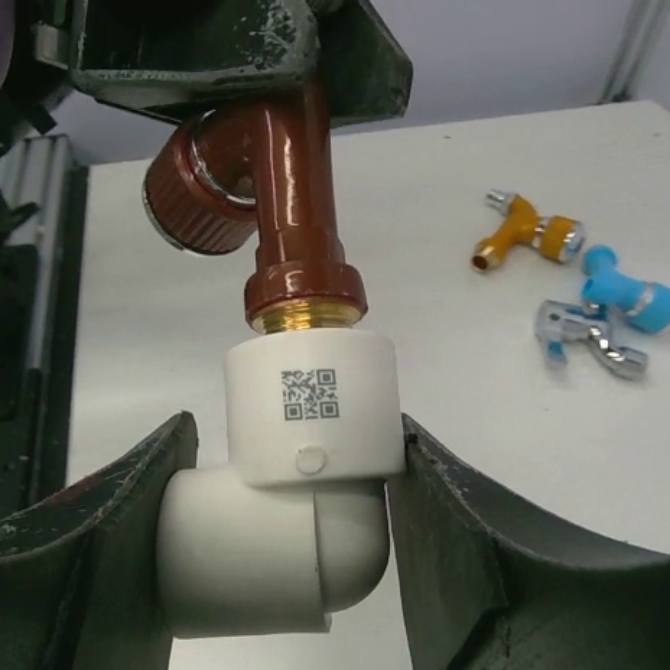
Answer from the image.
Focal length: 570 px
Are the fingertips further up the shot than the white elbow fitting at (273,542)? yes
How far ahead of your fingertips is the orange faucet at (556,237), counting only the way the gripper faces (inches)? 13 in
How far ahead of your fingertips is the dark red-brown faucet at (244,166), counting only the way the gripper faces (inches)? 2 in
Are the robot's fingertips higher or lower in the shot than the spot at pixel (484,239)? lower
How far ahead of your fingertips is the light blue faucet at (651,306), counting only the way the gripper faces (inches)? 9 in
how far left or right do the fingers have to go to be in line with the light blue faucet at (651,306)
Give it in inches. 11 in to the right
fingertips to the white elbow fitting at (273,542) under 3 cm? no
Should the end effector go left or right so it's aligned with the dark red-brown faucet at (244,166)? left
